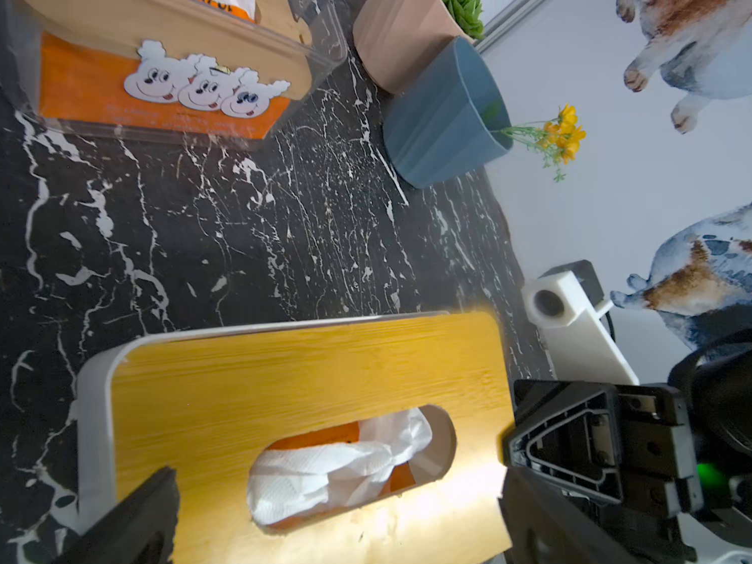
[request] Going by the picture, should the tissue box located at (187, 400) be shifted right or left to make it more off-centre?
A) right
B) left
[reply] B)
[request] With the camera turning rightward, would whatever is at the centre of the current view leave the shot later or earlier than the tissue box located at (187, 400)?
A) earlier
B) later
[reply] B)
